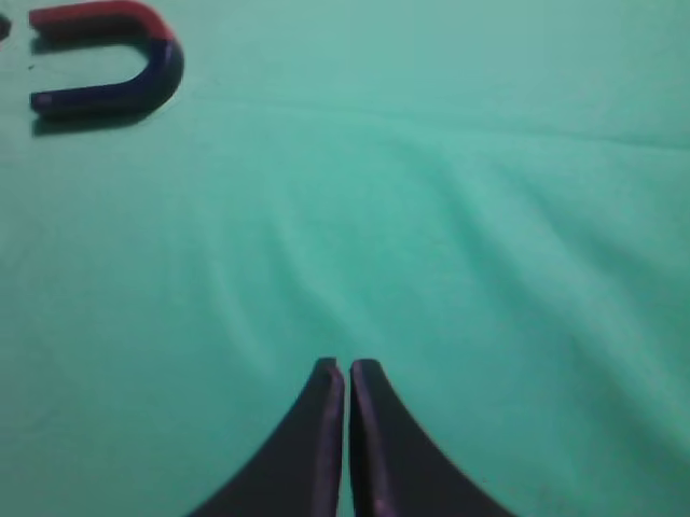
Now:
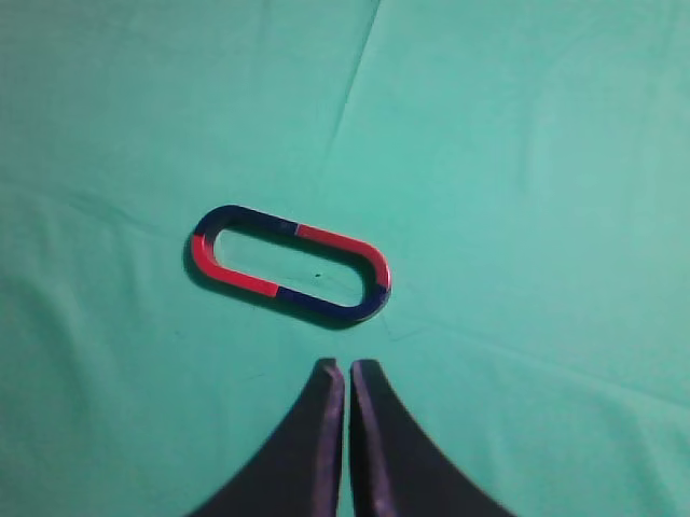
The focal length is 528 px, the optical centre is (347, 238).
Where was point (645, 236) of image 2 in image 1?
out of view
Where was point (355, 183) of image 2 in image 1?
out of view
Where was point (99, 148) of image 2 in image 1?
out of view
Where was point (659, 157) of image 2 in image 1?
out of view
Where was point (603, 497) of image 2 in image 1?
[408, 263]
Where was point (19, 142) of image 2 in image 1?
out of view
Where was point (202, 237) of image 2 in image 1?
out of view
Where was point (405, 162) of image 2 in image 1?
out of view
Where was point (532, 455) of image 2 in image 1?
[325, 238]
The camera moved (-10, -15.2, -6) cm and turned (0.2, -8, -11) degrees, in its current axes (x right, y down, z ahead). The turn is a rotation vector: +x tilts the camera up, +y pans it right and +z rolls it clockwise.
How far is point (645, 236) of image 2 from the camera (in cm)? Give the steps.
Same point in image 1: out of view, so can't triangulate
Depth: about 39.5 cm
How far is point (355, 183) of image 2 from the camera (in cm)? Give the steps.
Same point in image 1: out of view, so can't triangulate
Depth: about 44.0 cm
